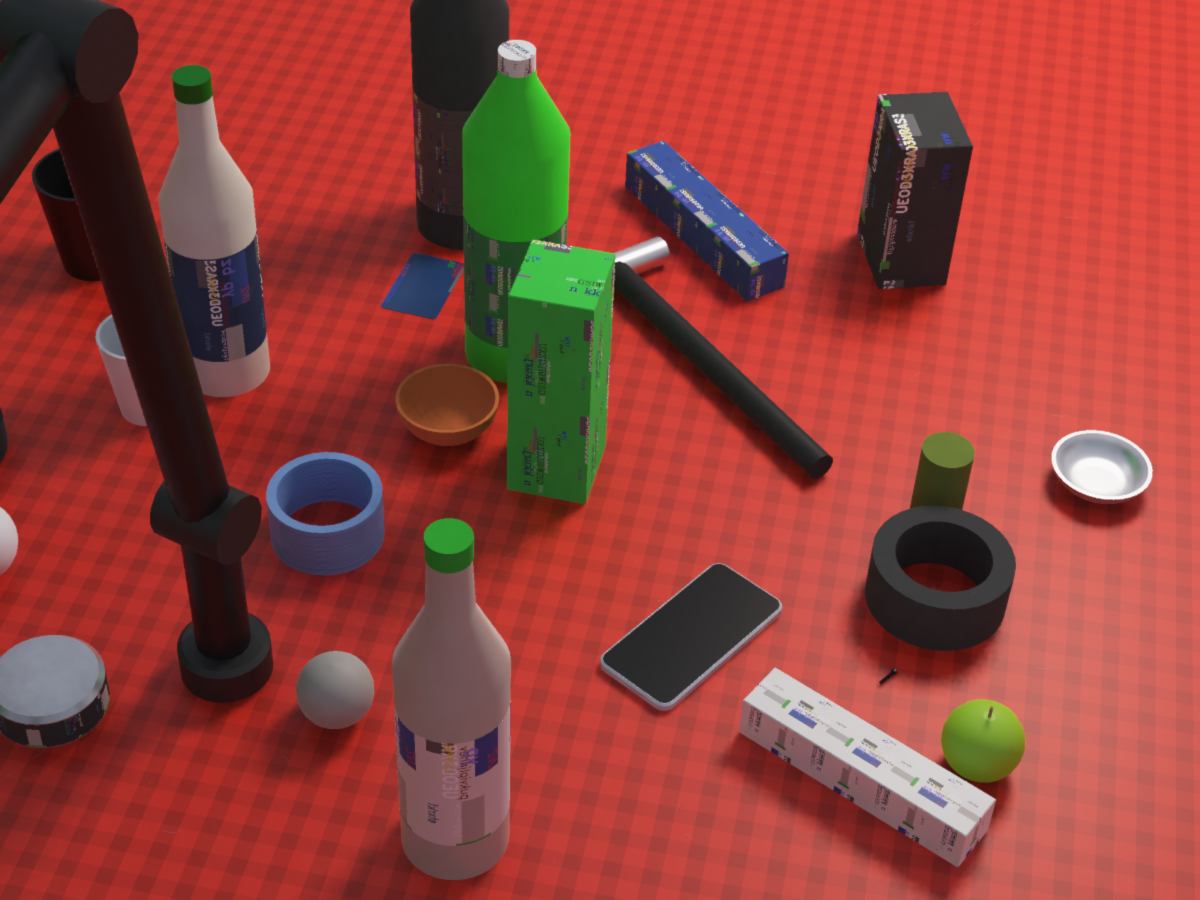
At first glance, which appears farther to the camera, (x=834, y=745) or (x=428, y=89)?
(x=428, y=89)

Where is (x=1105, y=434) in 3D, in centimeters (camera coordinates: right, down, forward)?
(43.0, -1.3, 172.3)

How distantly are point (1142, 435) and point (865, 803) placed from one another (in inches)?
19.46

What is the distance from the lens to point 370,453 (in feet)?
5.592

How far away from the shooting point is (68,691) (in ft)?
4.794

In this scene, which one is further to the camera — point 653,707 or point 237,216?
point 237,216

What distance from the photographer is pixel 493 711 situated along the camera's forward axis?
129.1 cm

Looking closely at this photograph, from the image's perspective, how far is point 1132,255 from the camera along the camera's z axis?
76.49 inches

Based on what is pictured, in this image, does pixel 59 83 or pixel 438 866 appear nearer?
pixel 59 83

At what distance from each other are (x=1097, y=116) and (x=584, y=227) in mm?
578

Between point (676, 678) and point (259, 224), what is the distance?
67.7 cm

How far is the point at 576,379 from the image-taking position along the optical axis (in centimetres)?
157.8

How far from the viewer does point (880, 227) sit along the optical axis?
1.867 metres

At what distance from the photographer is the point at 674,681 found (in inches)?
59.97

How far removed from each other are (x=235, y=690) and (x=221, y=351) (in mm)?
346

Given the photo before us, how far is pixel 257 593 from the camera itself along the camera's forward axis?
158.4 cm

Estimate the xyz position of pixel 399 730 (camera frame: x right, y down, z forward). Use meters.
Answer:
(-0.130, 0.183, 1.317)
